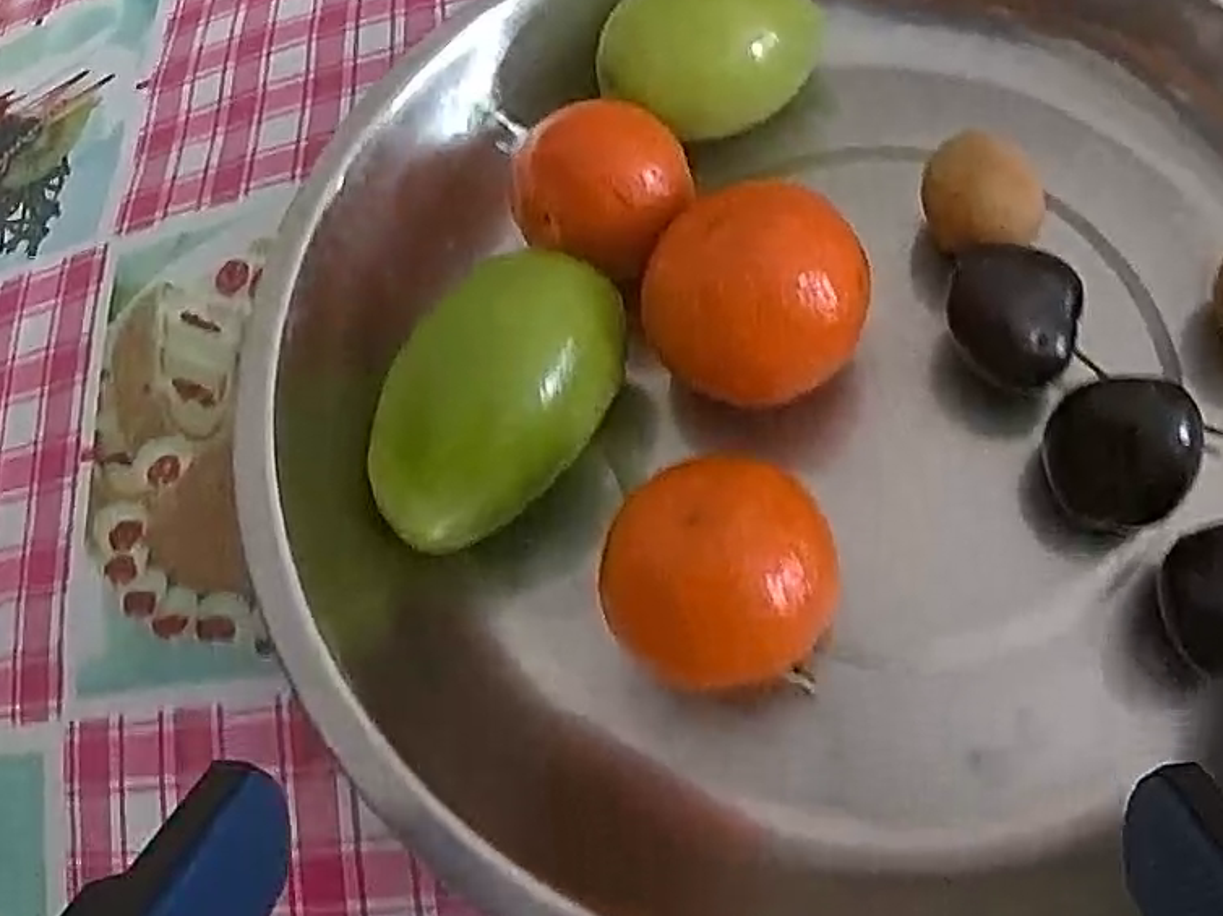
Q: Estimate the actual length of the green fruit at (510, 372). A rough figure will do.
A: 2 inches.
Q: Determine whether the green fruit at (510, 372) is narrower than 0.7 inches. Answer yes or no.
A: No.
